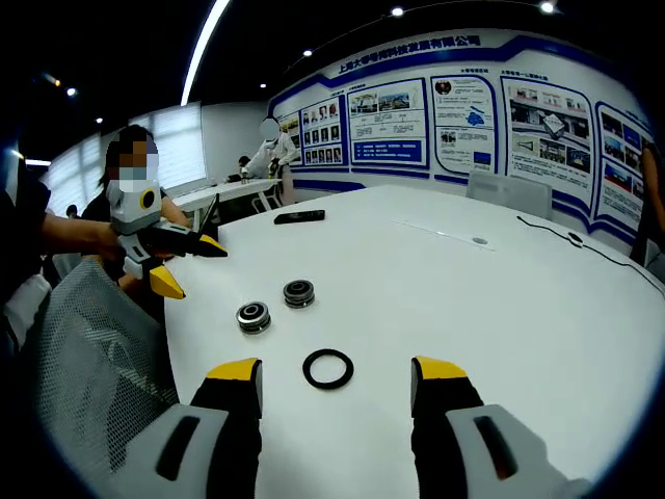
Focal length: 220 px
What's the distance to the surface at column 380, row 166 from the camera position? 8.4 feet
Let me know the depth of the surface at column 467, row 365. 0.6 feet
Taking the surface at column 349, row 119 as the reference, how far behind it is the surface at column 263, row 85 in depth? 1.3 feet
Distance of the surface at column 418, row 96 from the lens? 5.8 feet
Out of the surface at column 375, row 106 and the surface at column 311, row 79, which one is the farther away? the surface at column 311, row 79
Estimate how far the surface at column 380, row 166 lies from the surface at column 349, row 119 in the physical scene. 2.7 feet
